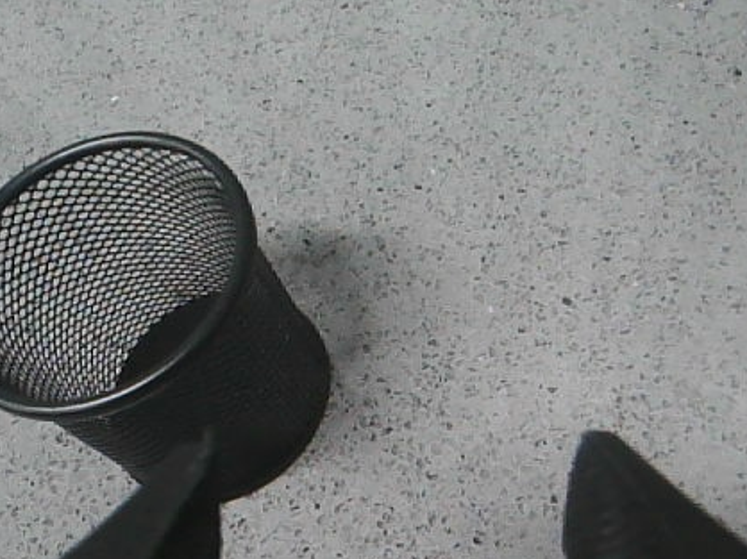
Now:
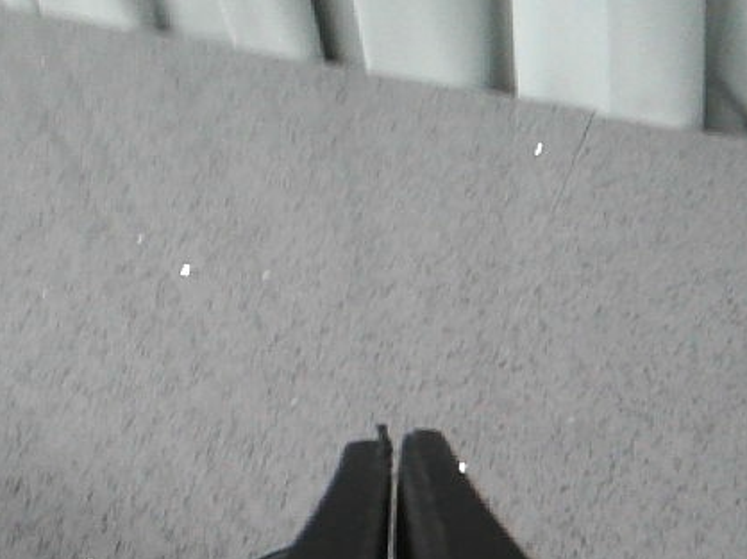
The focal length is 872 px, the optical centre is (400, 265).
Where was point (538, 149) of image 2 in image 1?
out of view
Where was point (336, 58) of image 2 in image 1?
out of view
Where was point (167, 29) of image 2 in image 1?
out of view
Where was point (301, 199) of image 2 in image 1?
out of view
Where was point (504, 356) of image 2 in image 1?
out of view
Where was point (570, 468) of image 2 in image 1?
[432, 86]
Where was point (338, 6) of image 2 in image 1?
out of view
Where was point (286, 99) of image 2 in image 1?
out of view
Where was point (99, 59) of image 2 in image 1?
out of view
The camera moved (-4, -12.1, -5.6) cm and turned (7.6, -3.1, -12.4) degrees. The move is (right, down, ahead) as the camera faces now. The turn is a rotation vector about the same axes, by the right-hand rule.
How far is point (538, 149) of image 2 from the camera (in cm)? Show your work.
In image 1: out of view, so can't triangulate
Depth by eye ≈ 58.5 cm
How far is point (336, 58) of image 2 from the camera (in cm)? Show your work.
In image 1: out of view, so can't triangulate
Depth by eye ≈ 68.5 cm
